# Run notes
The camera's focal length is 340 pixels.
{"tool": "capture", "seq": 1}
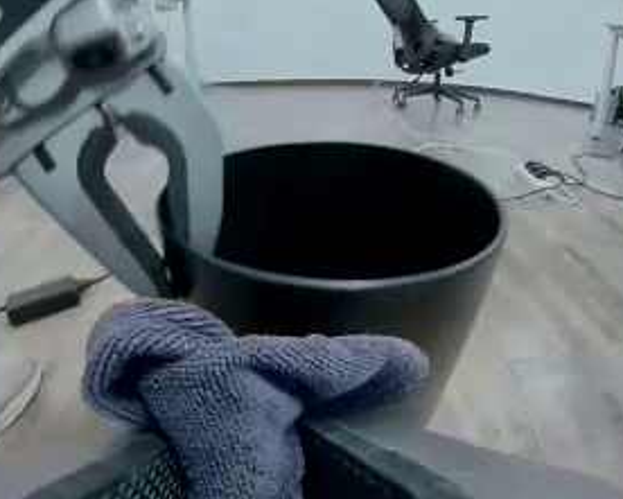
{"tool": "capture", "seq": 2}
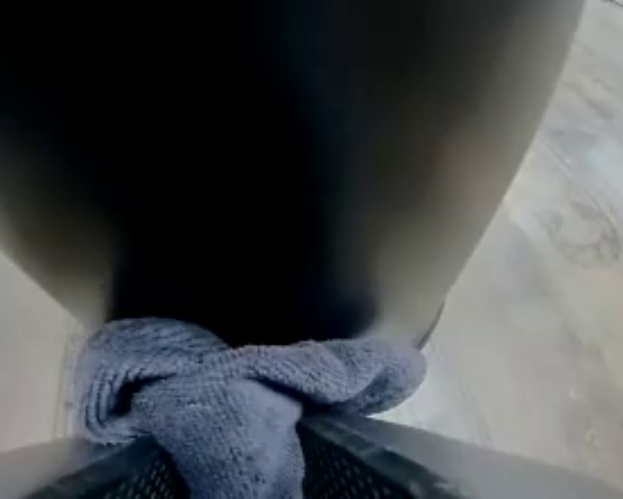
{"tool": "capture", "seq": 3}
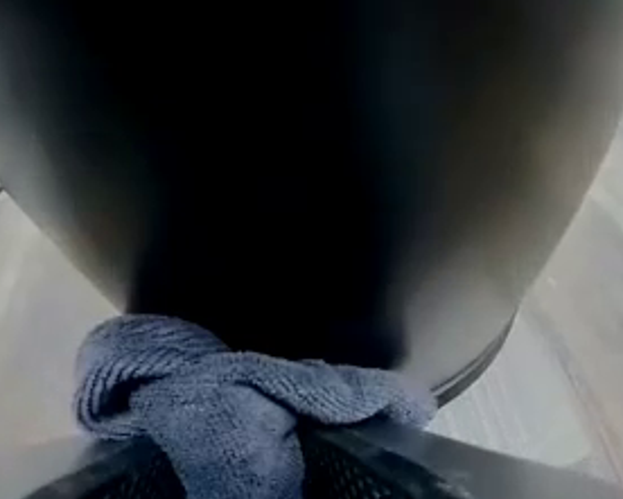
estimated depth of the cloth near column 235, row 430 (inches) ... 3
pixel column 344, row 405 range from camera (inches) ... 3
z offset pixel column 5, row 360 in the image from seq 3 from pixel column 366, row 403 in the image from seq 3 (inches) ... 3
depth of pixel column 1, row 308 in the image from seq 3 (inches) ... 8
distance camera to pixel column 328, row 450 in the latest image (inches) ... 3
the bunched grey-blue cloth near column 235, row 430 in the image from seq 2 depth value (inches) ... 3
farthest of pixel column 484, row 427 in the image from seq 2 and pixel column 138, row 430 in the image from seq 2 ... pixel column 484, row 427 in the image from seq 2
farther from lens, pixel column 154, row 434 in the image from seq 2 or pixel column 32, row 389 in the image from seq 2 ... pixel column 32, row 389 in the image from seq 2
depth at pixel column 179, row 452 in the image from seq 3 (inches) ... 3
